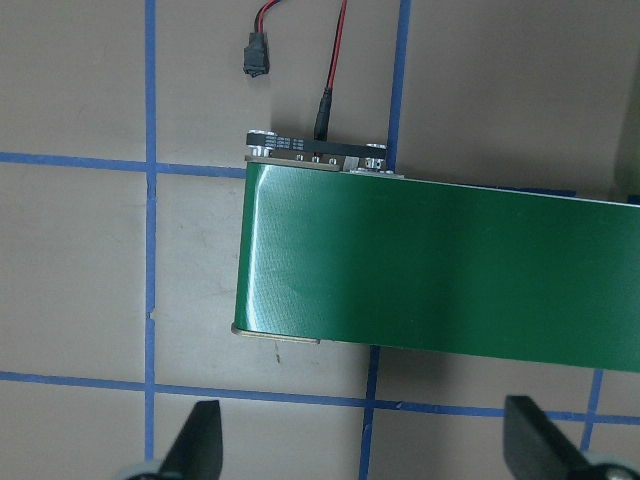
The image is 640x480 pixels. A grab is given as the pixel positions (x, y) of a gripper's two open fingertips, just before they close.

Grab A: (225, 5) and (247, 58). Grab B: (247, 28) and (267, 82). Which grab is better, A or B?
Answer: B

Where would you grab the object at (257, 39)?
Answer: [[235, 53], [280, 56]]

